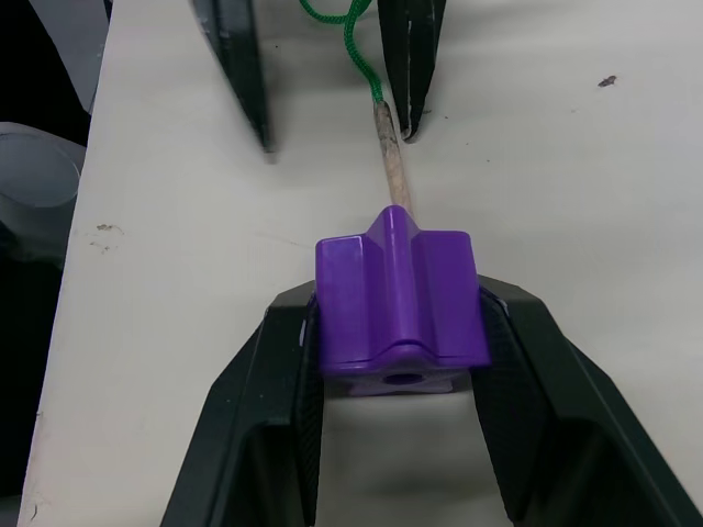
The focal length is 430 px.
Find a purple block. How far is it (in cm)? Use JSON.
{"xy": [401, 324], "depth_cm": 7.0}
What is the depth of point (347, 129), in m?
0.123
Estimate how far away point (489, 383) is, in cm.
7.6
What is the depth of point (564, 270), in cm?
10.2
